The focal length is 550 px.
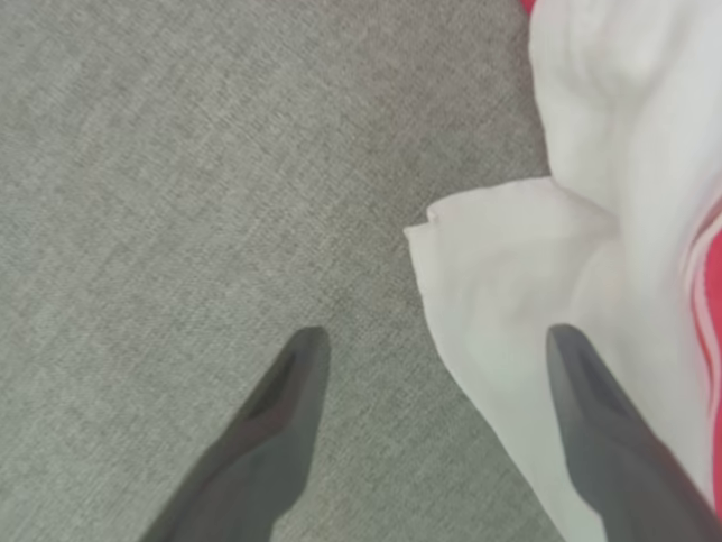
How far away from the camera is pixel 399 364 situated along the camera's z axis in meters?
0.144

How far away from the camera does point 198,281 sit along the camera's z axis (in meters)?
0.157

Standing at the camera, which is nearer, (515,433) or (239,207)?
(515,433)

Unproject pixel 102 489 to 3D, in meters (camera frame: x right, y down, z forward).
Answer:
(-0.072, 0.062, 0.163)

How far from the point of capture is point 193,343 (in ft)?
0.515

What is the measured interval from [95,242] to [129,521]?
79mm

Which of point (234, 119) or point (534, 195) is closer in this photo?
point (534, 195)

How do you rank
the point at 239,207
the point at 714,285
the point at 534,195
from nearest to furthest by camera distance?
1. the point at 714,285
2. the point at 534,195
3. the point at 239,207

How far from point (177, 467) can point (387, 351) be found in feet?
0.220

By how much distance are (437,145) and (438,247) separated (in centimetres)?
2.7

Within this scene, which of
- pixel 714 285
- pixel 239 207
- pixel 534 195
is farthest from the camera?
pixel 239 207

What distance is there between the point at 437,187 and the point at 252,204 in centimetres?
4.9

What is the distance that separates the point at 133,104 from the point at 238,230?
1.81 inches

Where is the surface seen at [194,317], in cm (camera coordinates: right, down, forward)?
(-4.4, 1.3, 15.7)

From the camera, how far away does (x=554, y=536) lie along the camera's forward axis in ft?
0.447

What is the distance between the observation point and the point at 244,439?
0.261ft

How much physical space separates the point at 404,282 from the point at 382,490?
5.6cm

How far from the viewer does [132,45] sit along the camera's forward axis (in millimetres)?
164

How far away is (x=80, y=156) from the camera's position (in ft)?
0.549

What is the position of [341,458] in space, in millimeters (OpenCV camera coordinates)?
(-5, 50, 147)

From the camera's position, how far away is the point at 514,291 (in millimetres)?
133

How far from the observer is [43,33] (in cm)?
17.2

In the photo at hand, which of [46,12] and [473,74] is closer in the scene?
[473,74]
